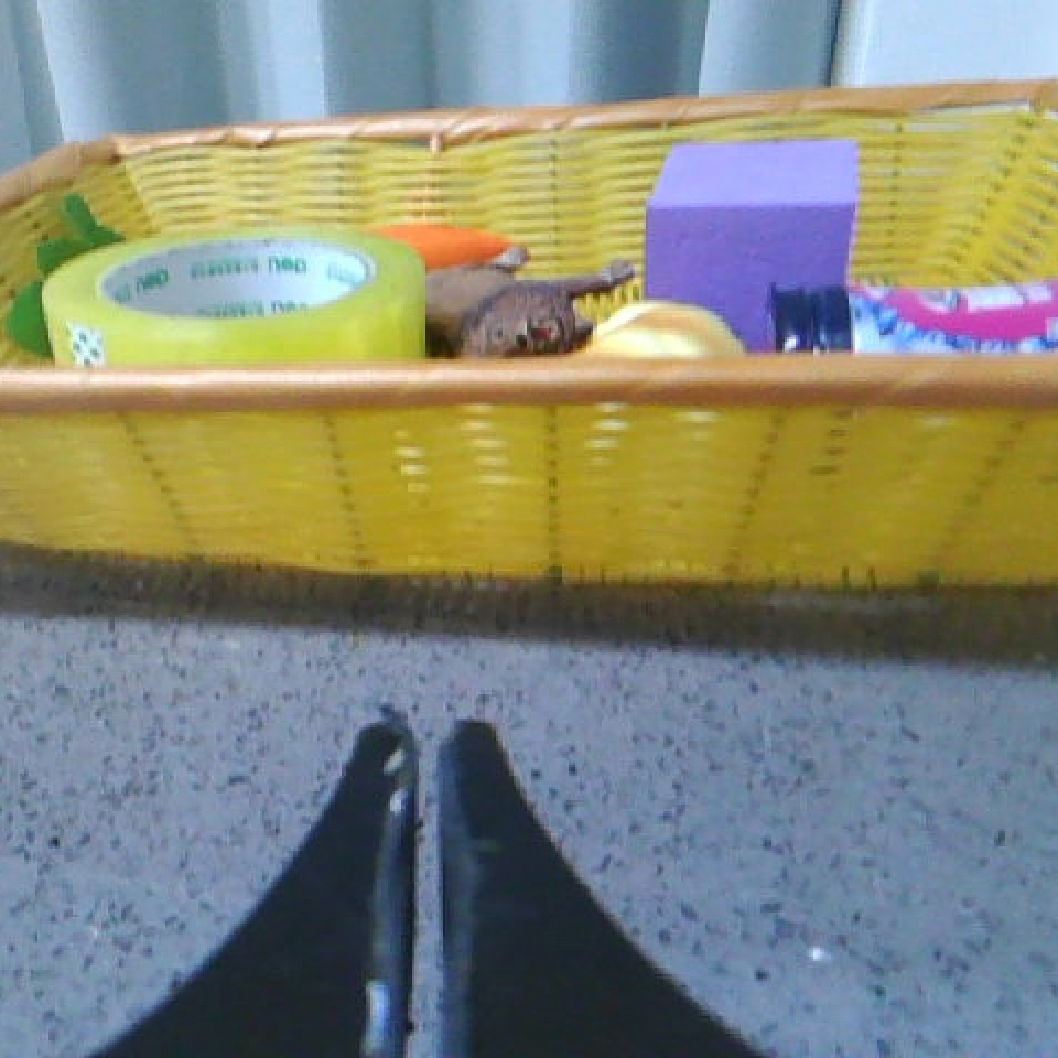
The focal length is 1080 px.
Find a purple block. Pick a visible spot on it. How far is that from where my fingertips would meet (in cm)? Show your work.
Where the fingertips would meet: at (422, 799), depth ≈ 11.7 cm
Purple block: at (748, 219), depth ≈ 32.9 cm
Forward = object depth − fingertip depth = 32.9 − 11.7 = 21.2 cm
Right of the fingertips ≈ 10.0 cm
Down from the fingertips ≈ -11.9 cm
Total distance = √(forward² + right² + down²) = √(21.2² + 10.0² + (-11.9)²) = 26.3 cm
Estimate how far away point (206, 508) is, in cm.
25.3
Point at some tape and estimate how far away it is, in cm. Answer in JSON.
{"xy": [272, 296], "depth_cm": 36.3}
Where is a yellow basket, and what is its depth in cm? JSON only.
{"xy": [757, 468], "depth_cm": 21.7}
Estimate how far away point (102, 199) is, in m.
0.451
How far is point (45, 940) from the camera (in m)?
0.187
